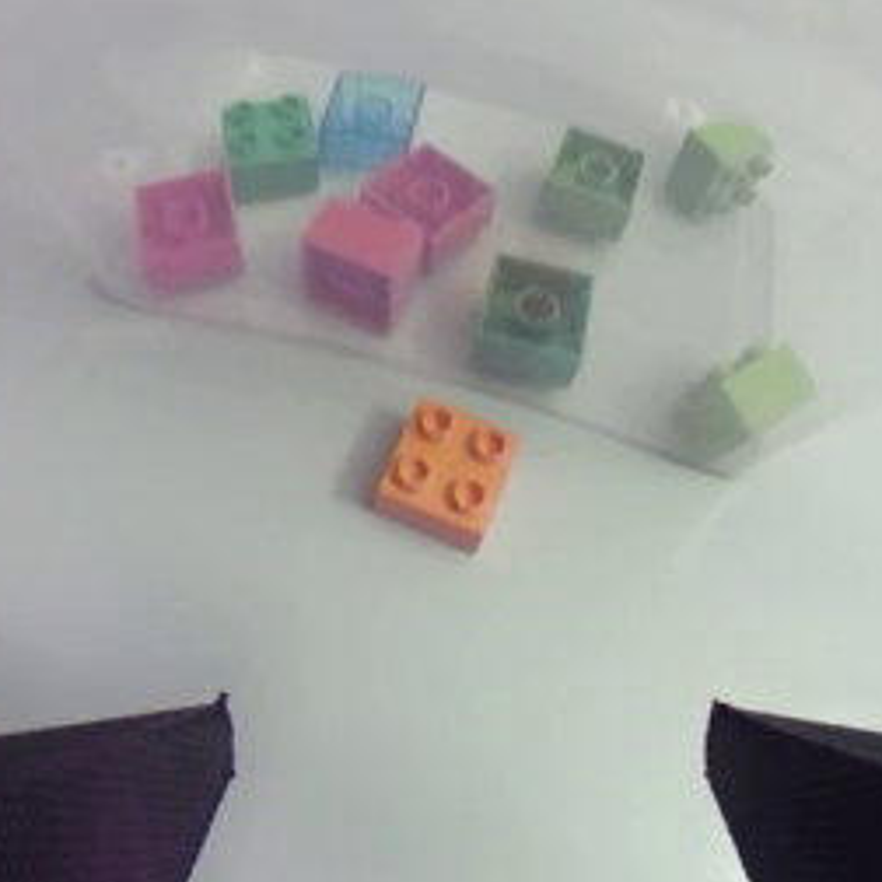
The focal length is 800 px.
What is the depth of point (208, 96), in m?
0.140
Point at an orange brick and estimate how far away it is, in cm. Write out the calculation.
Location: (446, 474)
Opposite edges: (415, 531), (466, 416)
Size in the image = √((466 - 415)² + (531 - 416)²) = 126 px
Real size ≈ 3.5 cm
Distance from the camera = focal length × real size / size in the image = 800 × 3.5 / 126 = 22.2 cm
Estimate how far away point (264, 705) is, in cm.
20.7
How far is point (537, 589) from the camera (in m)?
0.229
